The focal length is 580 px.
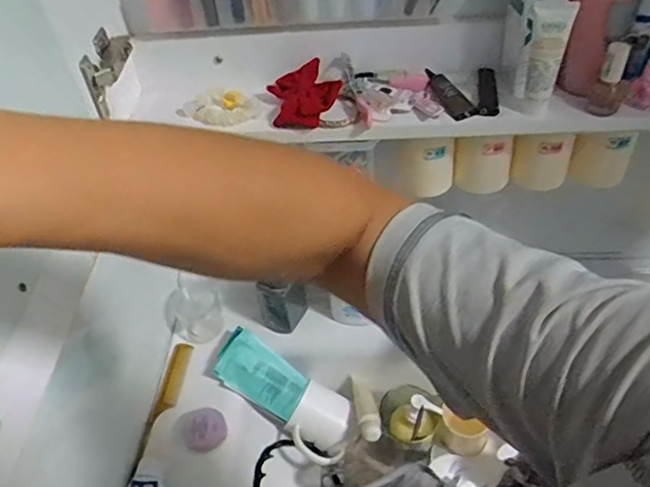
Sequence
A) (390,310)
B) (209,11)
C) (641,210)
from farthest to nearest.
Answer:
(641,210) > (209,11) > (390,310)

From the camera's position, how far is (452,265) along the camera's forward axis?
0.267 metres

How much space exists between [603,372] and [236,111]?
475mm

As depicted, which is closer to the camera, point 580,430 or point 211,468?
point 580,430

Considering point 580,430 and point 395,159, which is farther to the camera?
point 395,159

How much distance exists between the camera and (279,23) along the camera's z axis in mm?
617

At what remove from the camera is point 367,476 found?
0.853 m

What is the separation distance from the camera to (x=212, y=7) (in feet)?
1.990

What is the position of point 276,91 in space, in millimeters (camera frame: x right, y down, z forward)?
(-53, -167, 640)

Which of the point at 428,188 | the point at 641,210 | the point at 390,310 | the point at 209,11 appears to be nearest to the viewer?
the point at 390,310

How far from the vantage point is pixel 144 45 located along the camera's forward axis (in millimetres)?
644

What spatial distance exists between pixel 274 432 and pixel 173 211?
0.680m

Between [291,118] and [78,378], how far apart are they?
38.5 cm

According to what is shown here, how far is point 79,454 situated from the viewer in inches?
25.56

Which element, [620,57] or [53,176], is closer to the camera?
[53,176]

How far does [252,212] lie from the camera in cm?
24.7

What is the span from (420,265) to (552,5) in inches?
15.30

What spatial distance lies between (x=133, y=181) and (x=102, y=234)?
0.074ft

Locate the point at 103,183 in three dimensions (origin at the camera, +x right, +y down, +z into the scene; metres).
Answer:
(-0.078, -0.021, 0.205)

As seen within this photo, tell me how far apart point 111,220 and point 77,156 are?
0.025m

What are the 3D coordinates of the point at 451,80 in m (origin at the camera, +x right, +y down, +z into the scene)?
(0.137, -0.177, 0.632)

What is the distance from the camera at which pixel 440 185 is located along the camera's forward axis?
0.687m

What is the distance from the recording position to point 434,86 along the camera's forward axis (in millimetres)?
613
